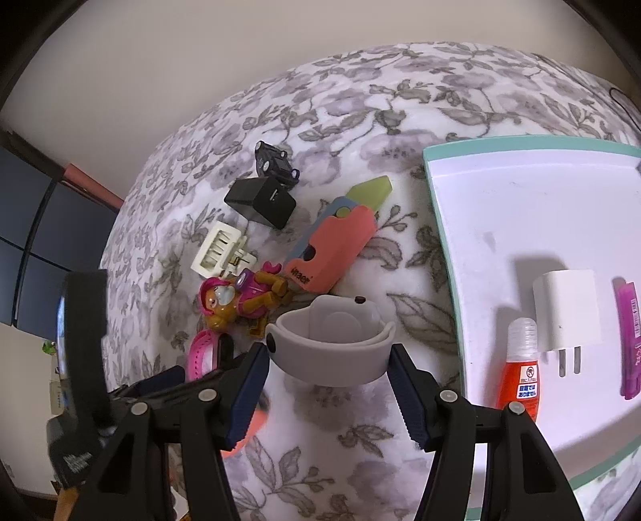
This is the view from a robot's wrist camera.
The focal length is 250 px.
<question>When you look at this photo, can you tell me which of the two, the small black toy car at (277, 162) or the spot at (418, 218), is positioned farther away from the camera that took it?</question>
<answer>the small black toy car at (277, 162)</answer>
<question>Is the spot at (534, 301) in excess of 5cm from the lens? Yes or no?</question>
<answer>yes</answer>
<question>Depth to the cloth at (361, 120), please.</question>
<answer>about 20.8cm</answer>
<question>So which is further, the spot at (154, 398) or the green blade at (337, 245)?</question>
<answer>the green blade at (337, 245)</answer>
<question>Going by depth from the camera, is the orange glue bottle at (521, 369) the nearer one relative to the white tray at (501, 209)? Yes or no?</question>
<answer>yes</answer>
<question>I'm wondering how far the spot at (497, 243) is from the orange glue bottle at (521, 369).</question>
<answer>about 8.0cm</answer>
